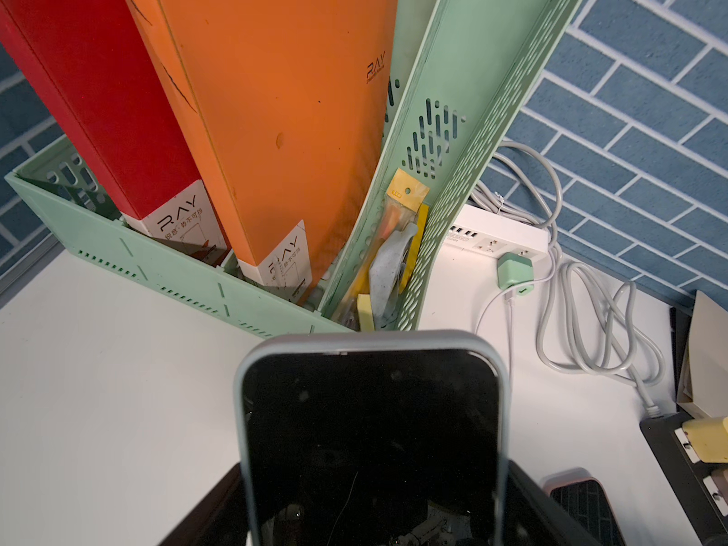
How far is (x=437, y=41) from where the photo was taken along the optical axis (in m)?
0.303

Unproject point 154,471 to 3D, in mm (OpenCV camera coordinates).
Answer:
(-163, 145, 235)

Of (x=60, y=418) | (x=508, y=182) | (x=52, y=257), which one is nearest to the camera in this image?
(x=60, y=418)

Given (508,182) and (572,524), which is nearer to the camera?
(572,524)

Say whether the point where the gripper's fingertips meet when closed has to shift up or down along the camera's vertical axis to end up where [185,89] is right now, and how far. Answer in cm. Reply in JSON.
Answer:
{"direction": "up", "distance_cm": 13.4}

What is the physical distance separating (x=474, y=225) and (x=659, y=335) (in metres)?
0.350

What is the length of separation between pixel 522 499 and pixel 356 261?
31.6 cm

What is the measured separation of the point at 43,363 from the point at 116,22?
24.6 cm

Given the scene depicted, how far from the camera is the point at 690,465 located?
0.316 metres

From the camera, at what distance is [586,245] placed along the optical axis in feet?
1.654

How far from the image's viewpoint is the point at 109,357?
10.52 inches

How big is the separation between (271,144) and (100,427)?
0.802 feet

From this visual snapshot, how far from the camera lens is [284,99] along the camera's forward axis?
20.0 centimetres

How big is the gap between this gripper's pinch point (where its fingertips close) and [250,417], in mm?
42

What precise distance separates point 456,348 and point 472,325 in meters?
0.323

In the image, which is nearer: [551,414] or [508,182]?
[551,414]

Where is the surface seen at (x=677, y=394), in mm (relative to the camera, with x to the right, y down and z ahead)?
(428, 155, 393)

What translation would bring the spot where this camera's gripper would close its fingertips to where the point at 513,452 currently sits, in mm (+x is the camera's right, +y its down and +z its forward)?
(156, 122, 217)

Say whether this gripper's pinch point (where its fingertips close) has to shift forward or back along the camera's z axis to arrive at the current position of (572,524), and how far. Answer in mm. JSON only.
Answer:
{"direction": "back", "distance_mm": 28}

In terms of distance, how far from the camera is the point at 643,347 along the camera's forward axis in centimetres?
42.8

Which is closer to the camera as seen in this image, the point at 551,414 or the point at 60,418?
the point at 60,418

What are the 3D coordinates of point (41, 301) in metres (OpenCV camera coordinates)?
(-0.283, 0.024, 0.278)

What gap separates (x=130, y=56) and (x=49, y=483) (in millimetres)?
276

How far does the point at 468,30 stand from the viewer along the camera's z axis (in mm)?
289

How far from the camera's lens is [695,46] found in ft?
1.014

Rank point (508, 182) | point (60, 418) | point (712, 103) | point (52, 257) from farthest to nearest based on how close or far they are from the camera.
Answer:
point (508, 182) → point (712, 103) → point (52, 257) → point (60, 418)

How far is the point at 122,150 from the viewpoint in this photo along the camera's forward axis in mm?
203
